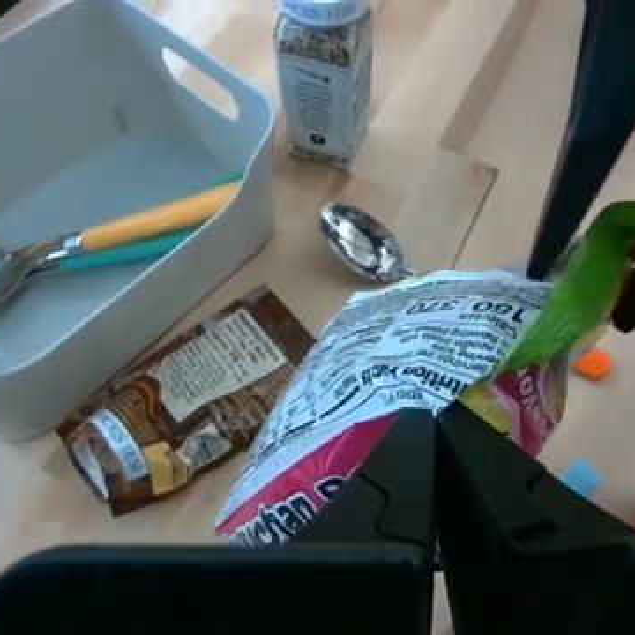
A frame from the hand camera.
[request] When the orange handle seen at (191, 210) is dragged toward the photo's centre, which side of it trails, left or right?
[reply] left
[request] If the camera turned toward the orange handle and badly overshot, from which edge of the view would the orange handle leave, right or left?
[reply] right
